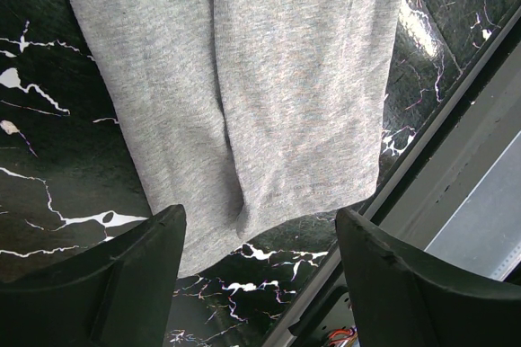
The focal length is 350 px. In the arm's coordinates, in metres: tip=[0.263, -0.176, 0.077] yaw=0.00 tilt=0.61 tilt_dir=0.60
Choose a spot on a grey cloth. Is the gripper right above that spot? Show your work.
Grey cloth: at (242, 63)
Where the gripper would land: (204, 155)
Gap right in the picture ≈ 0.023 m
Gap up in the picture ≈ 0.049 m
Picture right, in the arm's axes = (cos(yaw), sin(yaw)) = (cos(0.00), sin(0.00)) = (1.000, 0.000)
Picture up, in the arm's axes = (-sin(yaw), cos(yaw)) = (0.000, 1.000)
Move = gap right × picture right + gap up × picture up = 0.023 × (1.000, 0.000) + 0.049 × (0.000, 1.000) = (0.023, 0.049) m
New position = tip + move = (0.263, -0.176) + (0.023, 0.049) = (0.286, -0.127) m
Length of the move = √(0.023² + 0.049²) = 0.054 m
Lined up (within 0.02 m)? 0.054 ≥ 0.02, so no
